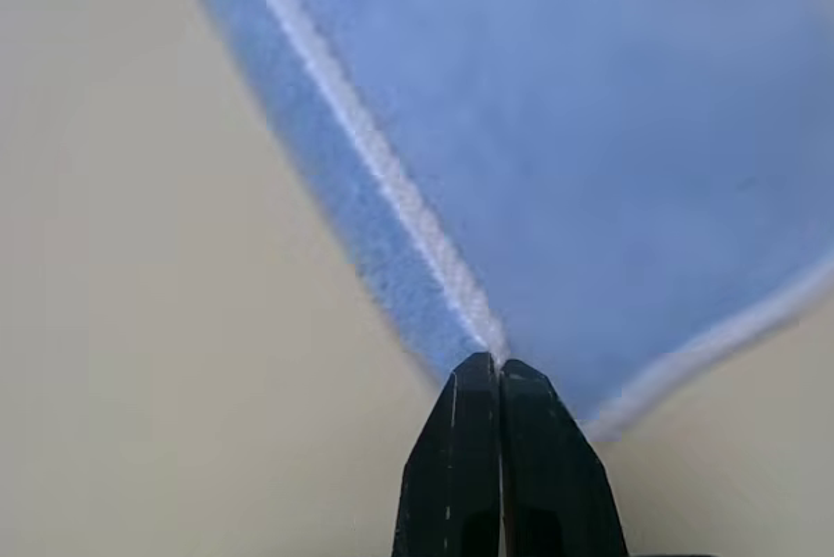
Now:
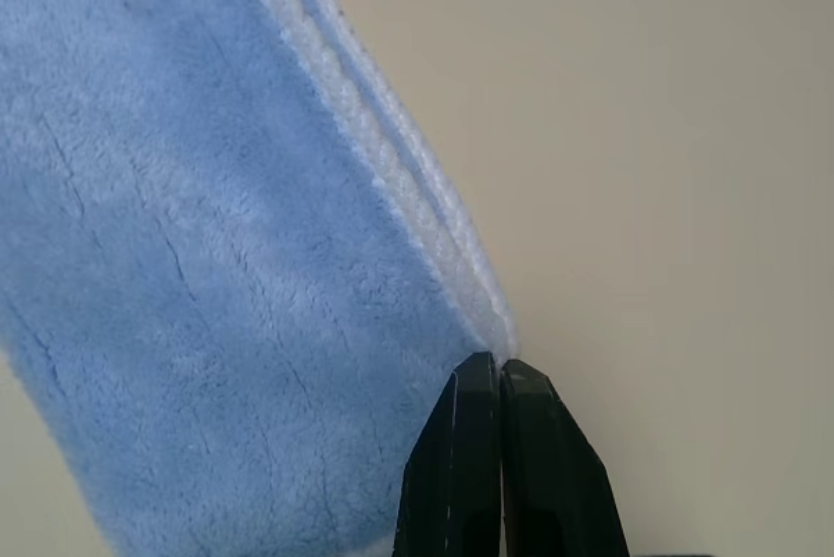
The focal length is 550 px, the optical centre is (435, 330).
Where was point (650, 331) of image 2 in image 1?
[827, 289]
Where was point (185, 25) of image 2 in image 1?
out of view
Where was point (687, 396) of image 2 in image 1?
out of view
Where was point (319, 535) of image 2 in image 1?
hidden
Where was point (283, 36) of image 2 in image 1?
out of view
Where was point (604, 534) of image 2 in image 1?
on the gripper
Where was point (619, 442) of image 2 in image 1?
[799, 404]
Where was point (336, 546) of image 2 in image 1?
hidden
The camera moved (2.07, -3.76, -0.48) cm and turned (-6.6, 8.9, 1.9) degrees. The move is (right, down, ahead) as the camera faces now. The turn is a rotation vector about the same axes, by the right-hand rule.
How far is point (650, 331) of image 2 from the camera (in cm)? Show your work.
Same point in image 1: (827, 289)
Lens distortion: small
With the camera's turn undone = (827, 289) rotated by (6.6, -8.9, -1.9) degrees = (713, 220)
Disparity in y = 220 - 331 = -111 px
Pixels from centre = 220 - 330 = -110 px
Depth = (focal length * move down - pixels from centre * move ahead) / disparity = (550 * (-3.76) - (-110) * (-0.48)) / (-111) = (-2068 - 52.8) / (-111) = -2120.8 / (-111) = 19.1 cm
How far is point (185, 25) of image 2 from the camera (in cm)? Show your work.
Same point in image 1: out of view, so can't triangulate
Depth ~ 13.6 cm
